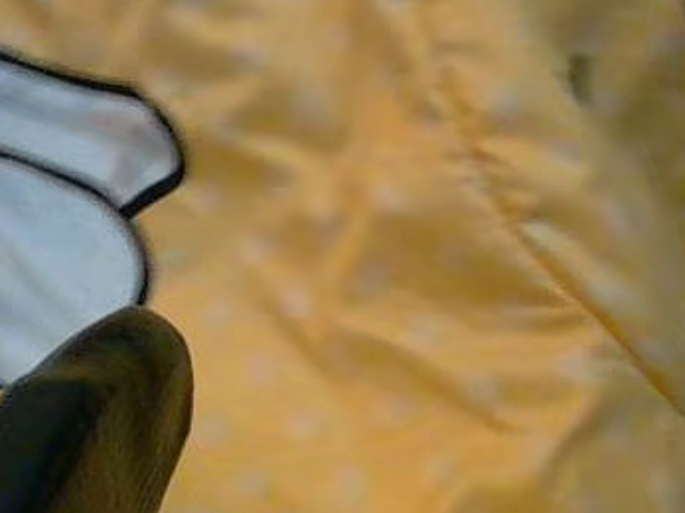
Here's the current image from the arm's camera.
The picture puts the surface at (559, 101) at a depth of 23.1 cm.
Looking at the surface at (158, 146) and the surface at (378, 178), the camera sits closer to the surface at (378, 178).
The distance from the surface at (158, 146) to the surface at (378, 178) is 9.4 cm.
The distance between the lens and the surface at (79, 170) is 30.2 cm.
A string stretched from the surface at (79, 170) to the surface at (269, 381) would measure 11.3 cm.
